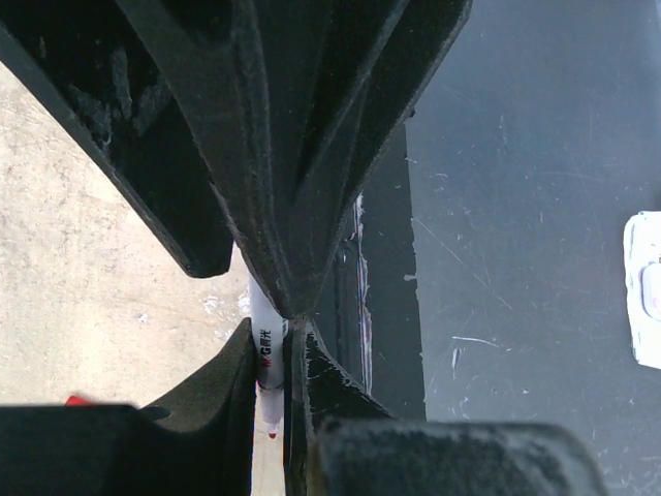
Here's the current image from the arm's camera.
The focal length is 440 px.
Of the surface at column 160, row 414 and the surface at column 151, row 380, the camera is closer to the surface at column 160, row 414.
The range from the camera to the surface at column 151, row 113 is 8.4cm.
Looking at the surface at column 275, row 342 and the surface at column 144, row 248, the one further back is the surface at column 144, row 248.
